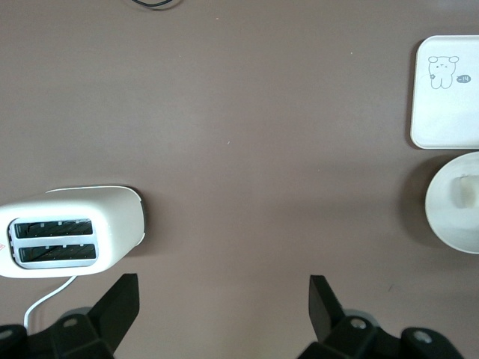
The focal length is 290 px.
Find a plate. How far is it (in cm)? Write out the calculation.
Location: (450, 218)
Opposite edges: (452, 160), (452, 247)
Size in the image = 247 − 160 = 87 px
Actual size ≈ 18.5 cm
Depth = focal length × actual size / size in the image = 290 × 18.5 / 87 = 61.7 cm
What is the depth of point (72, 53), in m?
0.581
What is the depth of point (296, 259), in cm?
63.8
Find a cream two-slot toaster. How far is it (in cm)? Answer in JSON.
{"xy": [71, 229], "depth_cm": 49.6}
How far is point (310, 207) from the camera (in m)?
0.622
